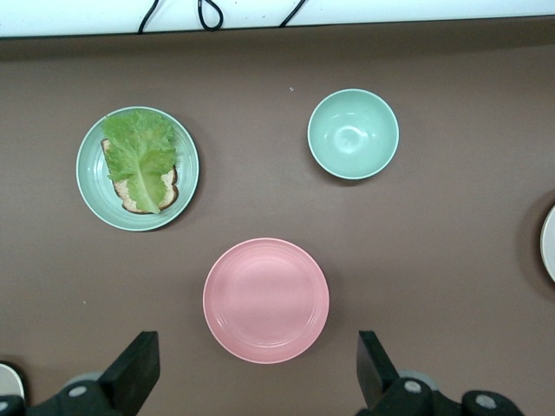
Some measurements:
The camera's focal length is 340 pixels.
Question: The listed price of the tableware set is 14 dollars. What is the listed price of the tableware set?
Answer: 14 dollars

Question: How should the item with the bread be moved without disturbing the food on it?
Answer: Grip it by the rim and keep it level while lifting it slowly.

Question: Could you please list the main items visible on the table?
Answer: Two plates, a bowl, bread and lettuce

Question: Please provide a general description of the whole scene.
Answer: A brown tabletop is seen from above, holding a pink plate, a green bowl and a green plate with bread topped by lettuce. Two dark mechanical grippers reach in from the lower edge. Pale round objects are partly visible at the sides, and dark cables lie on a white surface at the top.

